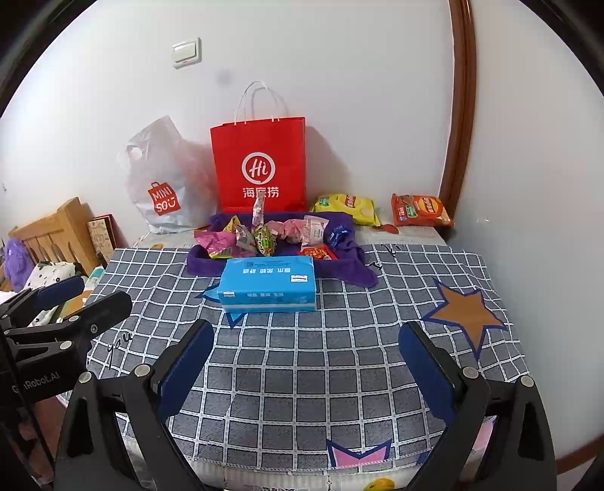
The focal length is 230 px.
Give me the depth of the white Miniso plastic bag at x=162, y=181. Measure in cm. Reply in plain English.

The photo places the white Miniso plastic bag at x=162, y=181 at a depth of 49.0cm.

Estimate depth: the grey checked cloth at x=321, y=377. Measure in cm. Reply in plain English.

The grey checked cloth at x=321, y=377 lies at roughly 27.9cm from the camera.

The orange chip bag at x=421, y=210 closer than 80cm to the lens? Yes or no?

yes

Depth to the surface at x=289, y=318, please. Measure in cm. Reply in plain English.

As far as I can tell, the surface at x=289, y=318 is 36.8cm from the camera.

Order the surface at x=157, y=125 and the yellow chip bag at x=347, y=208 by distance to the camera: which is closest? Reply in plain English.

Looking at the surface at x=157, y=125 and the yellow chip bag at x=347, y=208, the camera sits closer to the surface at x=157, y=125.

